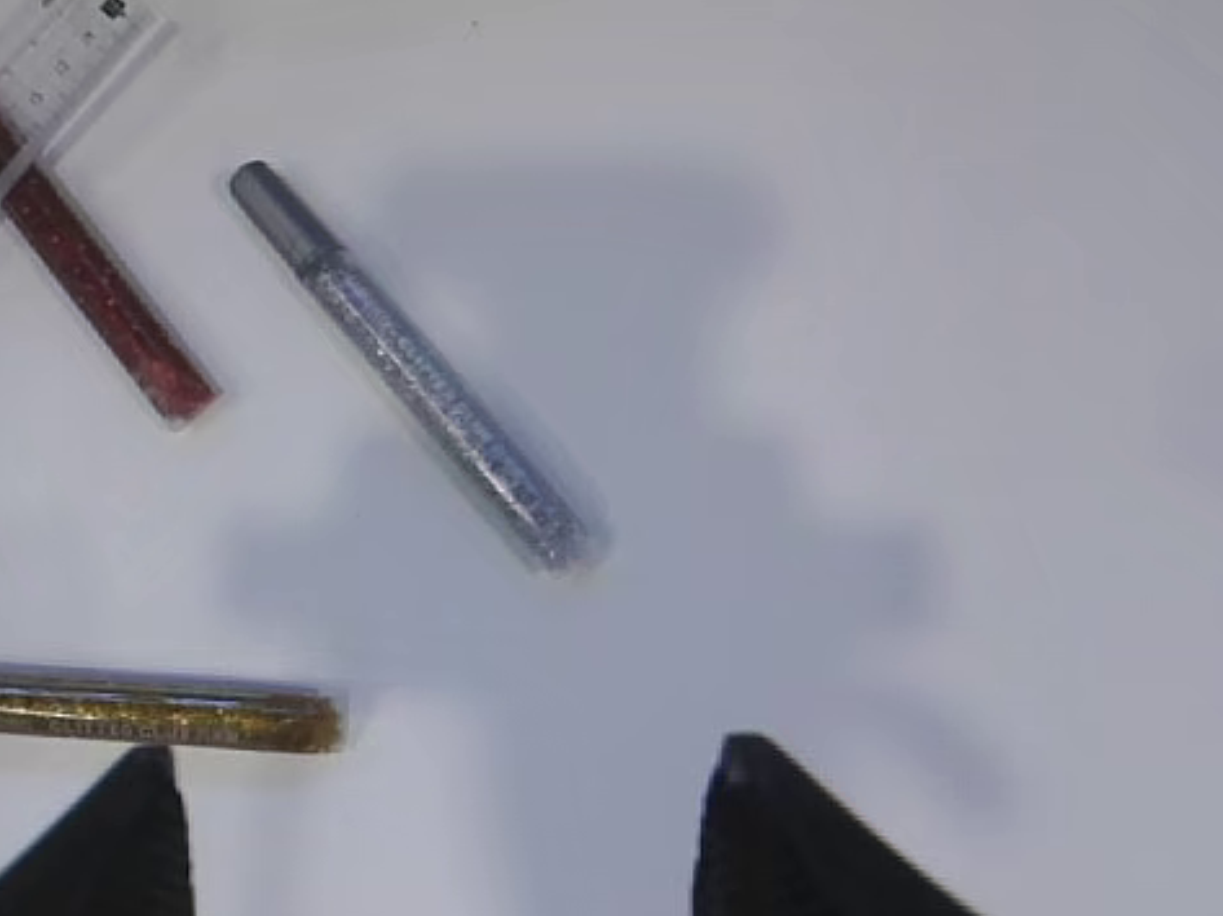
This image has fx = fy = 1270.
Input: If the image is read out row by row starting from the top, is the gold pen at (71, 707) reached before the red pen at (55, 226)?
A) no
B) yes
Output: A
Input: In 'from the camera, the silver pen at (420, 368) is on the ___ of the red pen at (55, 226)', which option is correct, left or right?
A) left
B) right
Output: B
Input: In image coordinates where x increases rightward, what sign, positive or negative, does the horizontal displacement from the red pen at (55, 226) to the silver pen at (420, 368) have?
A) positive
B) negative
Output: A
